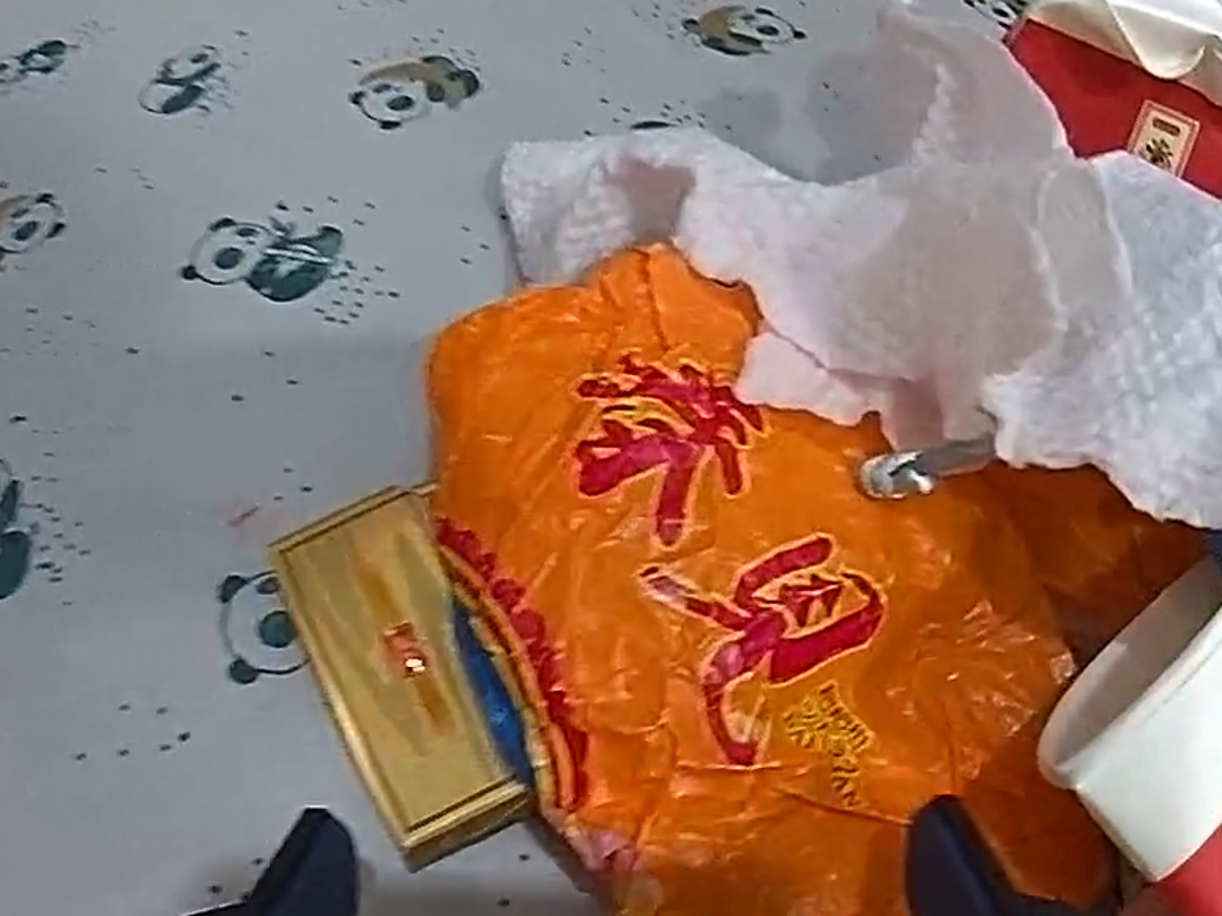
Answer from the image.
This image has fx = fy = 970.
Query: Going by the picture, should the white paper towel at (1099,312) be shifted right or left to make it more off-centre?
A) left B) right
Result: B
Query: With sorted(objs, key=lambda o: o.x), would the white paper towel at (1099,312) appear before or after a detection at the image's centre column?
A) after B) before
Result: A
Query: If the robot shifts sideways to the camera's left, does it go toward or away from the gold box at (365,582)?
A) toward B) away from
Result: A
